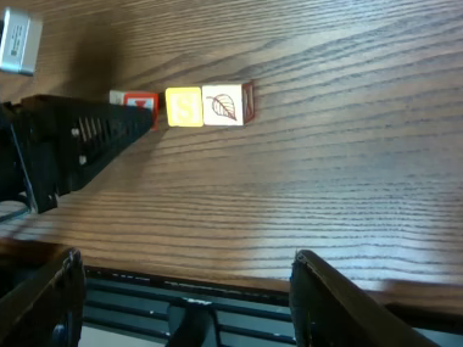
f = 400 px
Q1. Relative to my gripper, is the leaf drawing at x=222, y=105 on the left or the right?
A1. right

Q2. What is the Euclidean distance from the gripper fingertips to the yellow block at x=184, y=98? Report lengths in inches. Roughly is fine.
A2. 8 inches

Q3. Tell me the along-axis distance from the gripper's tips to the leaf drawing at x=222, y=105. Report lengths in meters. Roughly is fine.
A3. 0.19 meters

